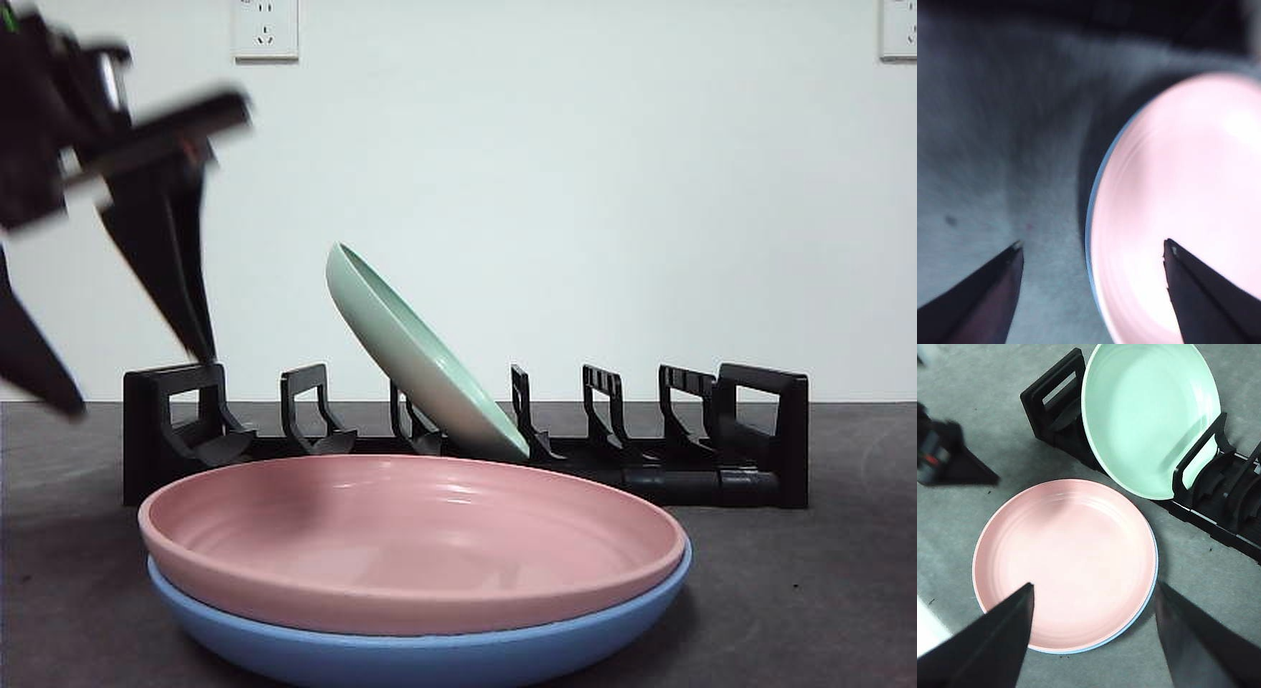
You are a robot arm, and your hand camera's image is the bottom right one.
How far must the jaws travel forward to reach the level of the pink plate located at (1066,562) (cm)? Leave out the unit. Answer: 23.1
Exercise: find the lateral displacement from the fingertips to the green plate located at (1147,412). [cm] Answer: right 6.7
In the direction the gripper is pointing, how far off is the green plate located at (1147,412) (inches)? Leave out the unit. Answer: 12.0
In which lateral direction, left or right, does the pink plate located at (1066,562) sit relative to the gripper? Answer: left
